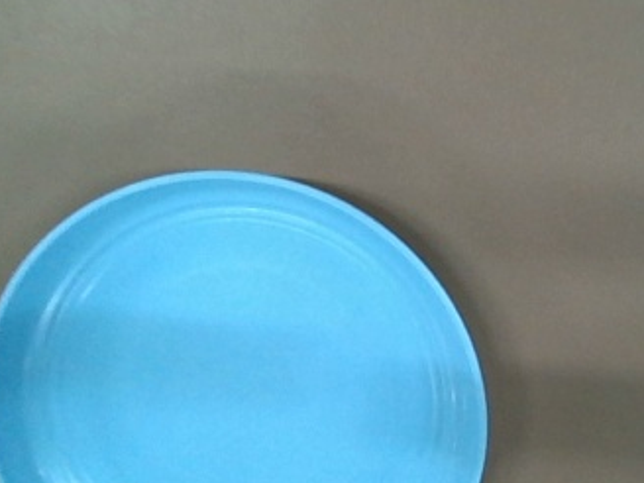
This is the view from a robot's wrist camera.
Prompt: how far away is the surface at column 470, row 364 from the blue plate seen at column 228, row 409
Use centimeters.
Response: 10.2 centimeters.

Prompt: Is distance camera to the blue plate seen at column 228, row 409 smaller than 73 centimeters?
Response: Yes.

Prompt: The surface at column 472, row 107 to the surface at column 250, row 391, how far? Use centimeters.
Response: 14.5 centimeters.

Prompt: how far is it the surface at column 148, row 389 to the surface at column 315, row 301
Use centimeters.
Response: 7.9 centimeters.

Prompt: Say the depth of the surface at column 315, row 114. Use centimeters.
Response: 29.9 centimeters.

